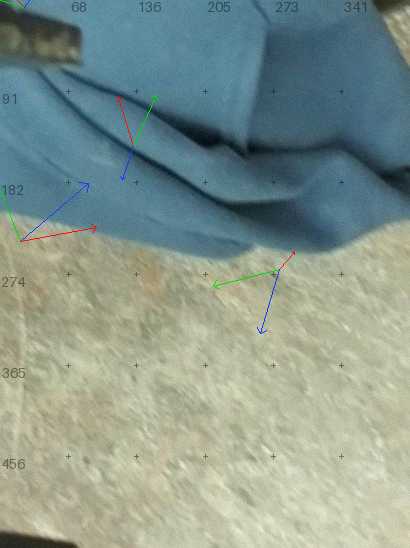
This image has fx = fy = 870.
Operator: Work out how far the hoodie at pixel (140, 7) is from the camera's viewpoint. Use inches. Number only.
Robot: 13.0
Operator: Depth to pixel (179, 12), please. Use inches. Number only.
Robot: 12.9
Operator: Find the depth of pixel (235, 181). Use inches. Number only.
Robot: 15.0
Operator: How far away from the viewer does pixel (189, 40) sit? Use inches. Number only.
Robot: 13.1
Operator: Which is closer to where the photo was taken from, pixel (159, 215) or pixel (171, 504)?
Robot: pixel (159, 215)
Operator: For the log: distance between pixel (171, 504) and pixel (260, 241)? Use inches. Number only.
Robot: 43.0
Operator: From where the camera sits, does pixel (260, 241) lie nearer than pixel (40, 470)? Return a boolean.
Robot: true
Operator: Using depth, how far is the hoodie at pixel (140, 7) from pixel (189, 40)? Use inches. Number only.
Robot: 0.9
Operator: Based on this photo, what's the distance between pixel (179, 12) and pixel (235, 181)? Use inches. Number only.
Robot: 3.3
